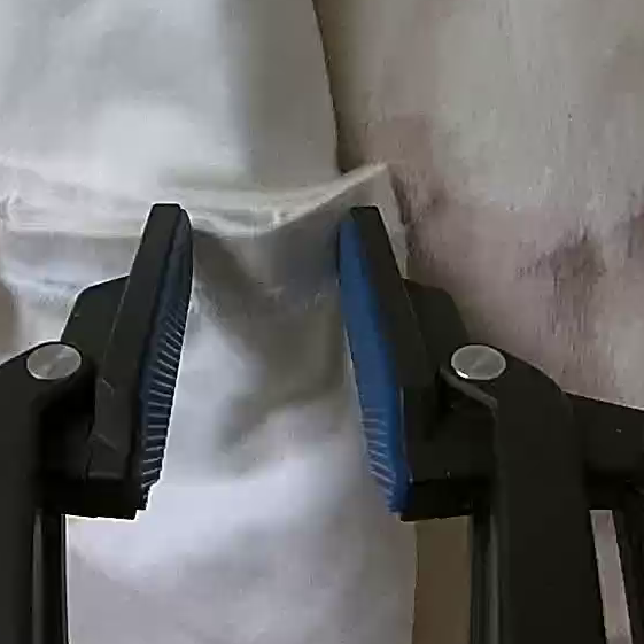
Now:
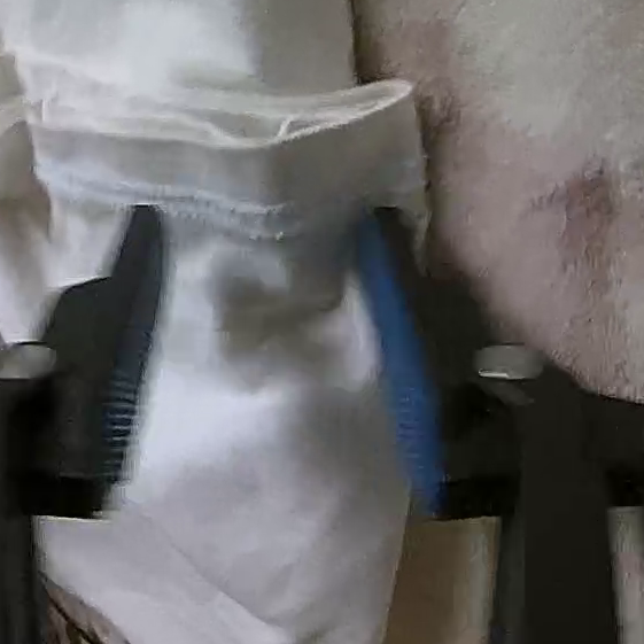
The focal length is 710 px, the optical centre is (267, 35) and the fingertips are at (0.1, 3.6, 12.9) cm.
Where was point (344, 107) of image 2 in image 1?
[330, 189]
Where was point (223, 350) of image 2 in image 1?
[220, 441]
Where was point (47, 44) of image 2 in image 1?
[7, 145]
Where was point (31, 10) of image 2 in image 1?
out of view
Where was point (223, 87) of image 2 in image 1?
[214, 186]
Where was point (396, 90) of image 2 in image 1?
[374, 167]
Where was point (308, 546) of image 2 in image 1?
[325, 618]
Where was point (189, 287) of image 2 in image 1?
[198, 376]
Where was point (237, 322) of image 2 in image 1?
[233, 411]
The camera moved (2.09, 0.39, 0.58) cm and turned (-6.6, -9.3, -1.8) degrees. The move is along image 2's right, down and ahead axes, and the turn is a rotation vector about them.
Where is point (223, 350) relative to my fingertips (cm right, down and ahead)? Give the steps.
In image 1: (220, 441)
Lens distortion: significant, but it mostly cancels in the depth
With the camera's turn undone = (220, 441) rotated by (6.6, 9.3, 1.8) degrees = (324, 339)
Shift in x = 324 - 223 = 101 px
Pixels from centre = 324 - 267 = 57 px
Depth = (focal length * move right - pixels from centre * move ahead) / shift = (710 * 2.09 - 57 * 0.58) / 101 = (1483.9 - 33.06) / 101 = 1450.84 / 101 = 14.4 cm
Right of the camera ≈ -1.0 cm
Down from the camera ≈ 6.9 cm
From the fingertips = (right, down, depth) - fingertips = (-1.0, 6.9, 14.4) - (0.1, 3.6, 12.9) = (-1.1, 3.3, 1.5) cm
If I closed now, would that point be between the fingertips? no
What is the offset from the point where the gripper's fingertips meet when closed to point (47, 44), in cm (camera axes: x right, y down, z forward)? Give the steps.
In image 1: (7, 145)
Lens distortion: significant, but it mostly cancels in the depth
With the camera's turn undone = (7, 145) rotated by (6.6, 9.3, 1.8) degrees = (132, 53)
Shift in x = 132 - 47 = 85 px
Pixels from centre = 132 - 267 = -135 px
Depth = (focal length * move right - pixels from centre * move ahead) / shift = (710 * 2.09 - (-135) * 0.58) / 85 = (1483.9 - (-78.3)) / 85 = 1562.2 / 85 = 18.4 cm
Right of the camera ≈ -5.9 cm
Down from the camera ≈ 0.2 cm
From the fingertips = (right, down, depth) - fingertips = (-5.9, 0.2, 18.4) - (0.1, 3.6, 12.9) = (-6.0, -3.4, 5.5) cm
If I closed now, would that point be between the fingertips? no
